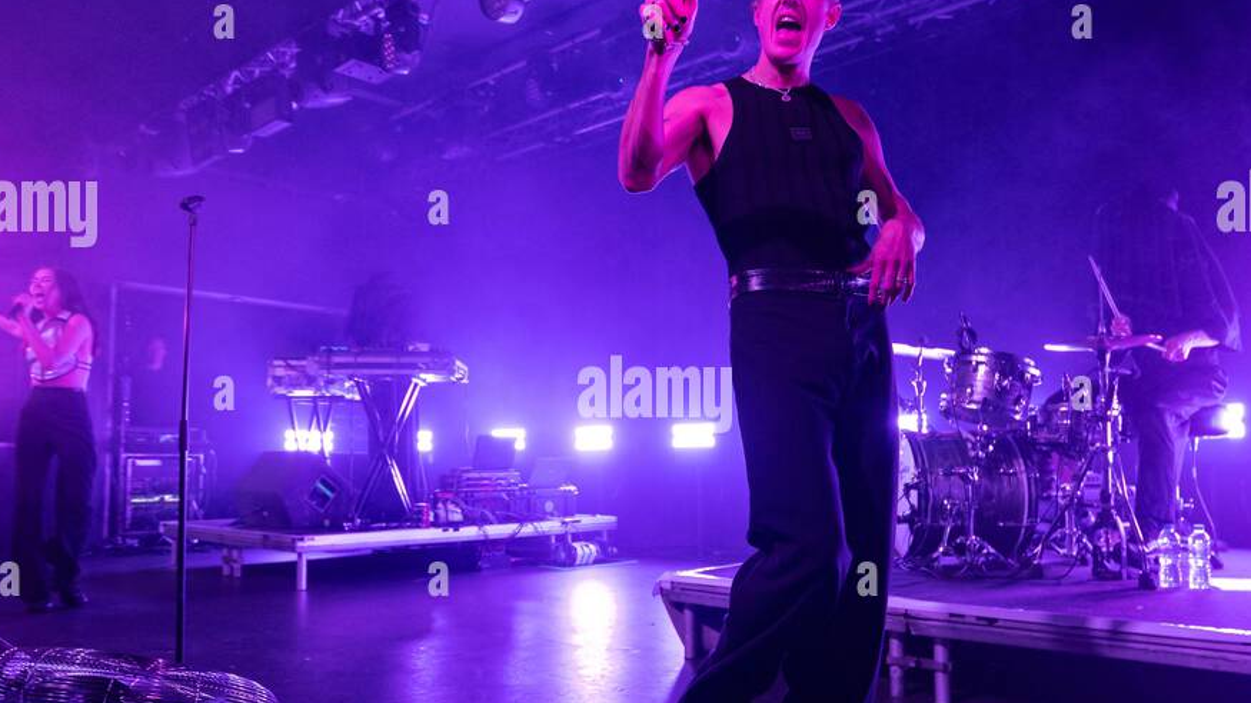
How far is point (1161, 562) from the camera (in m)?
4.449
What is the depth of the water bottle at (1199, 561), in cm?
443.0
